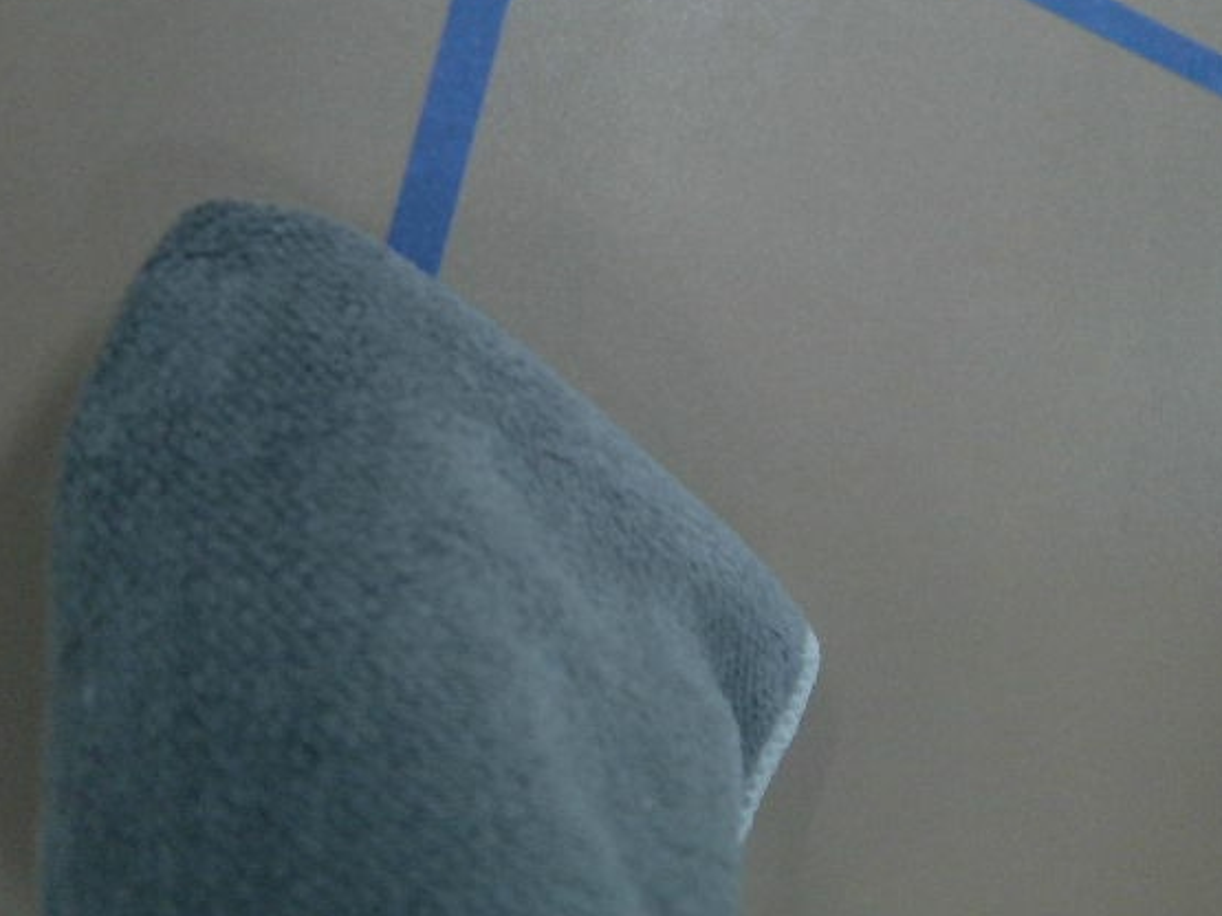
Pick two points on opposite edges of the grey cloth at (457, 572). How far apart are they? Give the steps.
True span: about 11.2 cm
Edge pixels: (54, 556), (778, 585)
Span in the image = sqrt((778 - 54)^2 + (585 - 556)^2) = 725 px
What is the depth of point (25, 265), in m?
0.155
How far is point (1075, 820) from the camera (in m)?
0.223
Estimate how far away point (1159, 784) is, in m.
0.233
